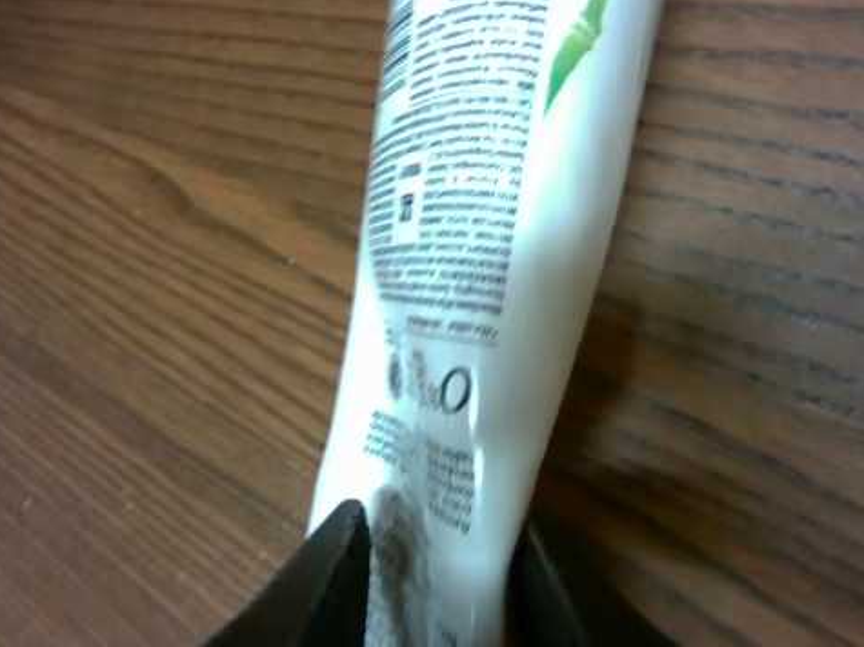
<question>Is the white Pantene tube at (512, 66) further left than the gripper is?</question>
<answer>no</answer>
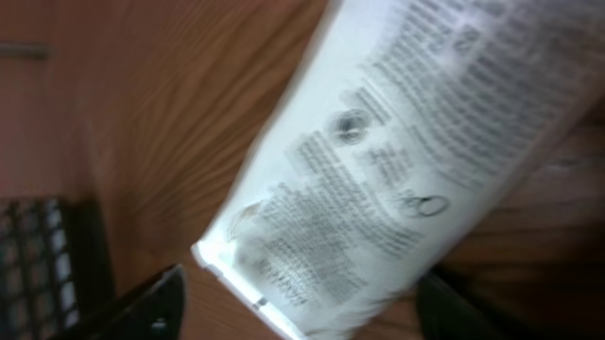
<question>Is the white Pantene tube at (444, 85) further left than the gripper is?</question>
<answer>no</answer>
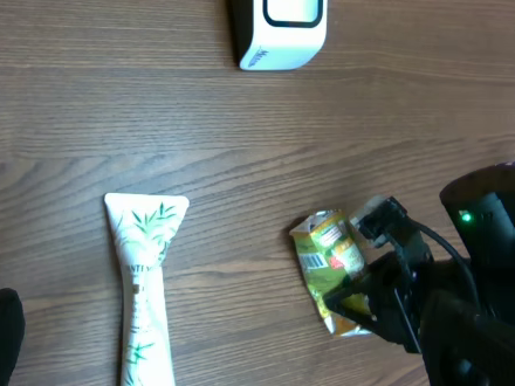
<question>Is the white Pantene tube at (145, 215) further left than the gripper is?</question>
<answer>yes</answer>
